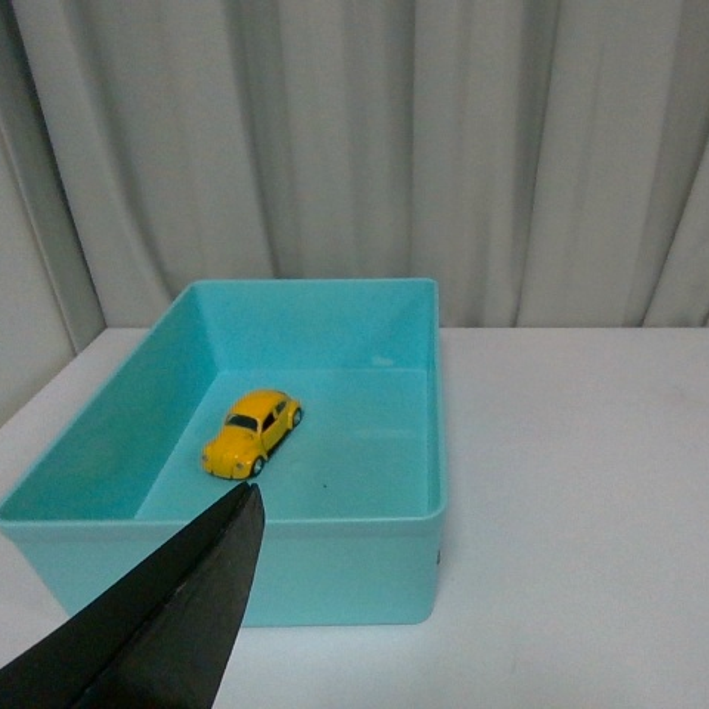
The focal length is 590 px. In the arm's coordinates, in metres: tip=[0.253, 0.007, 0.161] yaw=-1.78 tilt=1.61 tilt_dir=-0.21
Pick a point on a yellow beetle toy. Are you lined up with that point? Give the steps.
Yellow beetle toy: at (254, 432)
Spot straight below the gripper: below the image
Gap right in the image ~ -0.149 m
Gap up in the image ~ 0.304 m
Image right, in the arm's axes = (cos(yaw), sin(yaw)) = (cos(-1.78), sin(-1.78)) = (-0.208, -0.978)
Image up, in the arm's axes = (-sin(yaw), cos(yaw)) = (0.978, -0.208)
Move = gap right * image right + gap up * image up = -0.149 * (-0.208, -0.978) + 0.304 * (0.978, -0.208) = (0.328, 0.082) m
Goal = tip + move = (0.253, 0.007) + (0.328, 0.082) = (0.581, 0.089) m
Length of the move = sqrt(0.328**2 + 0.082**2) = 0.338 m
Lined up (within 0.02 m)? 0.338 >= 0.02, so no
